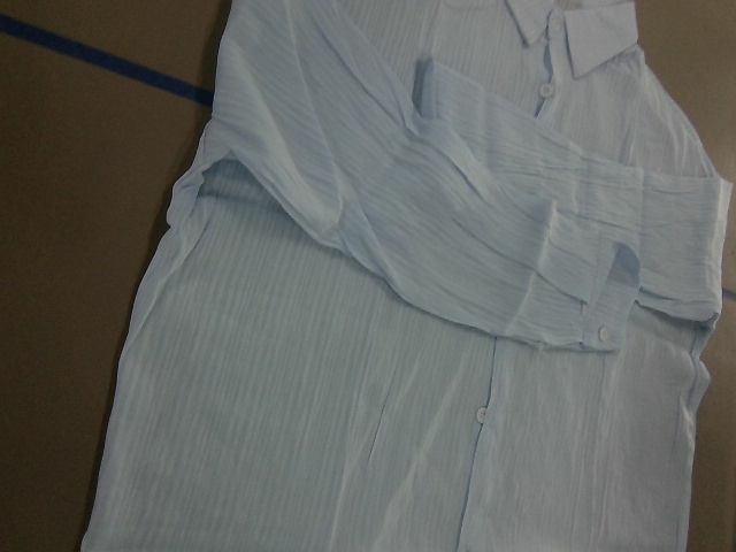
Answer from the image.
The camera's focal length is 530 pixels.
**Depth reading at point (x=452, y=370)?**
approximately 40.8 centimetres

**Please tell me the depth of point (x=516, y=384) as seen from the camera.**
approximately 43.8 centimetres

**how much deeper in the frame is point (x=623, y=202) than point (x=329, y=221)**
approximately 16.5 centimetres

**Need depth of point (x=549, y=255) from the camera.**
approximately 46.3 centimetres

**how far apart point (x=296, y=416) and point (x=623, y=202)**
approximately 38.0 centimetres

